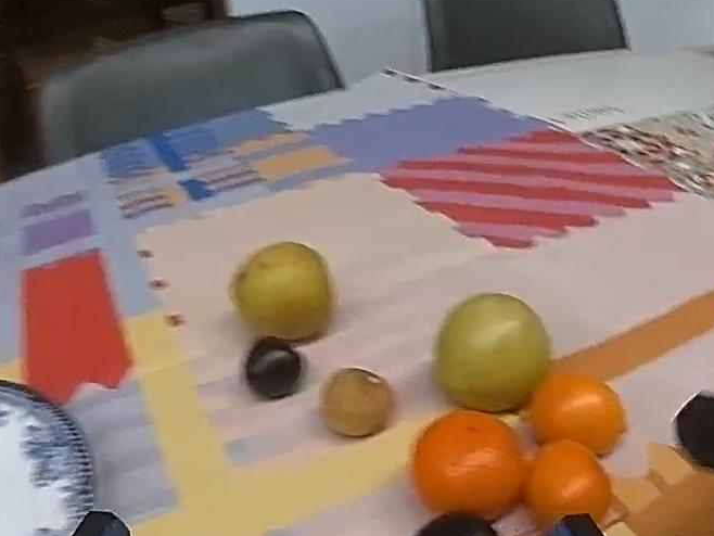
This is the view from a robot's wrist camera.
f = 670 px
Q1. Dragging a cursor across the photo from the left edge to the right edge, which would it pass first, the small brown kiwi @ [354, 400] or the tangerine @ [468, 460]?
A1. the small brown kiwi

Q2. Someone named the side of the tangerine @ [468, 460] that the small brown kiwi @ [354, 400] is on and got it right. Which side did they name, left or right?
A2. left

